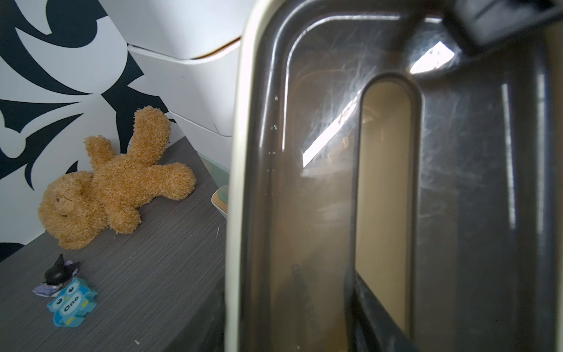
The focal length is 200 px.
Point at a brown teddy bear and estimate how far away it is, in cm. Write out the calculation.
Position in the image: (88, 201)
Edges: (87, 138), (136, 228)
Span in pixels = √((136 − 87)² + (228 − 138)²) = 102 px
True span ≈ 21.4 cm
Depth = focal length × true span / span in pixels = 200 × 21.4 / 102 = 42.0 cm
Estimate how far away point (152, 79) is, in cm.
18.0
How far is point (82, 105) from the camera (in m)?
0.444
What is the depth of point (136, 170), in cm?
42.6
